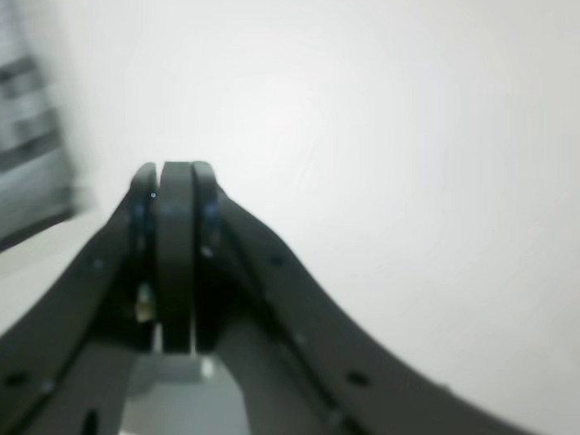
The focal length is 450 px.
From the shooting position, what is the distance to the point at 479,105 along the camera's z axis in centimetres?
18.9

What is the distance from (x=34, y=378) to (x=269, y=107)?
0.15 m

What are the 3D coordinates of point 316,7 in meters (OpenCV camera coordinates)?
(0.010, -0.083, 0.181)

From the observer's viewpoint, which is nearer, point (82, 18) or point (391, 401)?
point (391, 401)

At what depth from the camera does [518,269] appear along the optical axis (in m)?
0.20

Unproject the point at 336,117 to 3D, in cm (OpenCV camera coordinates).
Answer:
(1.7, -4.0, 18.4)

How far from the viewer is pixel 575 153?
0.19 m

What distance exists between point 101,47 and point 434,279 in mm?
164

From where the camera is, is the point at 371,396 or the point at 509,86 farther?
the point at 509,86

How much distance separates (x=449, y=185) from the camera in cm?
19.0

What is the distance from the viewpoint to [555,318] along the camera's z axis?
19.7 centimetres

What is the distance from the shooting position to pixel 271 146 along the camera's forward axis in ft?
0.60

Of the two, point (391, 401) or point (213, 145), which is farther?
point (213, 145)

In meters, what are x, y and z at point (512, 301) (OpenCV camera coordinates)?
(0.086, 0.033, 0.195)

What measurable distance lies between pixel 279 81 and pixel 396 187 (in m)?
0.06

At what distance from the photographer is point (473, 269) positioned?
19.3 centimetres

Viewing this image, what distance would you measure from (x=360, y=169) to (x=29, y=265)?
5.57 inches

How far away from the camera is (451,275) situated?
193 mm

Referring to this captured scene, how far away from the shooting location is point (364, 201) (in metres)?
0.19

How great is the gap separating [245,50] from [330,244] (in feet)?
0.28
